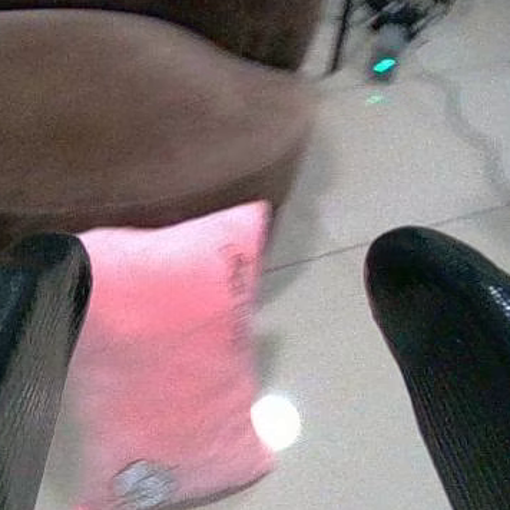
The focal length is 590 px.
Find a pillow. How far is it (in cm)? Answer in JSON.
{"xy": [161, 384], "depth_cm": 66.9}
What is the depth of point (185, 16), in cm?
100.2
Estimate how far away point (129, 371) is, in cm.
65.6
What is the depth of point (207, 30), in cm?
97.4
